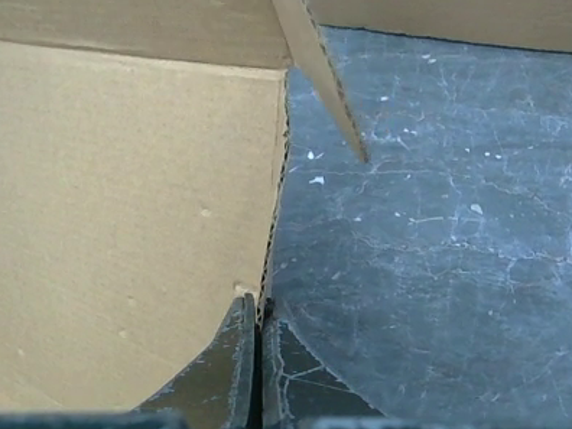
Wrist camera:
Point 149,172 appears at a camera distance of 19.0 centimeters.
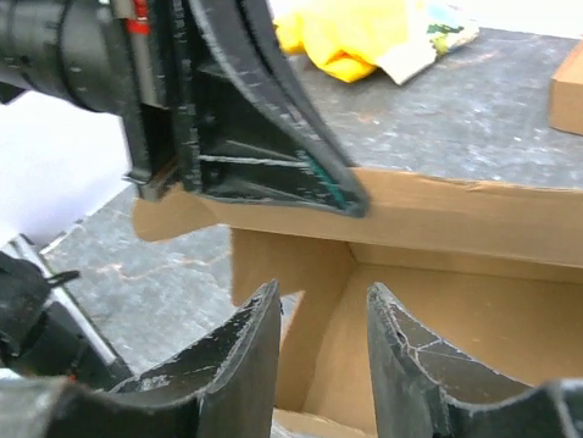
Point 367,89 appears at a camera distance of 72.0 centimeters.
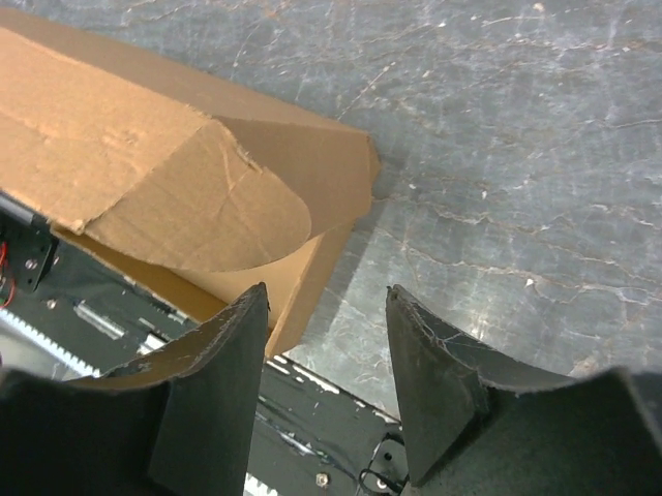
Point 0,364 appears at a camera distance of 42.9 centimeters.
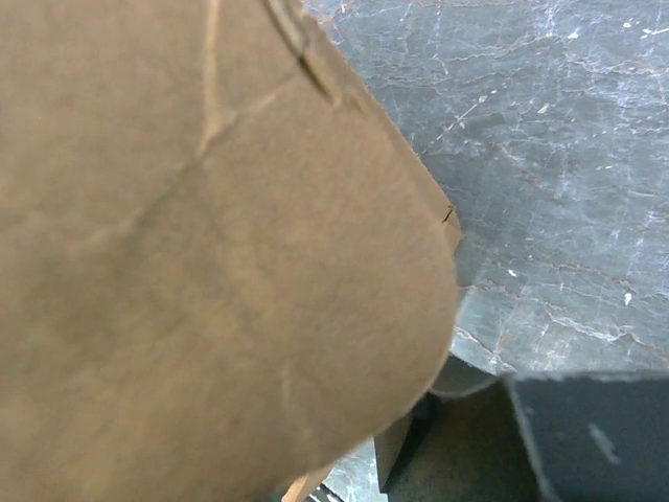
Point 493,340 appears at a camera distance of 24.5 centimeters.
